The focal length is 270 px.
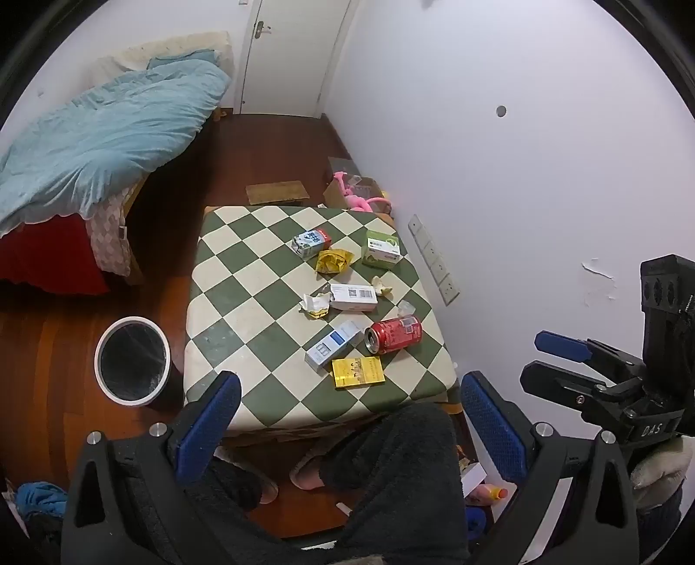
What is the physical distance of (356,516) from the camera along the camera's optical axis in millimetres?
337

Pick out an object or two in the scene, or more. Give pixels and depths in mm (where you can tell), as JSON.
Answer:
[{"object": "red soda can", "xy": [393, 335], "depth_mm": 510}, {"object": "blue-and-white box", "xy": [332, 348], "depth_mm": 488}, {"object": "peel-like scrap", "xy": [381, 287], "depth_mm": 619}, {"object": "checkered table", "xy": [243, 278], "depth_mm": 557}, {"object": "small clear scrap", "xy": [406, 309]}]

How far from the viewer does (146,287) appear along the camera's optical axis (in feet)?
2.888

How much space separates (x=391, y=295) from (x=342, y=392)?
0.273 meters

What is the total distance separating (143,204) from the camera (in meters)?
1.106

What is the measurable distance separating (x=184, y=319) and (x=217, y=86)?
1619mm

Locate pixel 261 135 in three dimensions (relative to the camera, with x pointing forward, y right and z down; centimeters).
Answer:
(185.4, -73.9, -132.6)

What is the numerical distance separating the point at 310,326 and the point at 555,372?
0.472 metres

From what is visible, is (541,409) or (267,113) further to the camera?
(267,113)

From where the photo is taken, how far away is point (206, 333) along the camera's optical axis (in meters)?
0.463

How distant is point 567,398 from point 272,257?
0.610m

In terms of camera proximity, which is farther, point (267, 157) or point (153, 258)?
point (267, 157)

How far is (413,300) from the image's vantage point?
65.8cm

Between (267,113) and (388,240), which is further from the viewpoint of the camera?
(267,113)

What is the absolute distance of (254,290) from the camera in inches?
21.62

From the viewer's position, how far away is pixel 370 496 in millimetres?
360

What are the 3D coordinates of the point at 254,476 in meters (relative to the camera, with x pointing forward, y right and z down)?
(0.557, -0.255, 0.480)

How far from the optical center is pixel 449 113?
848 millimetres
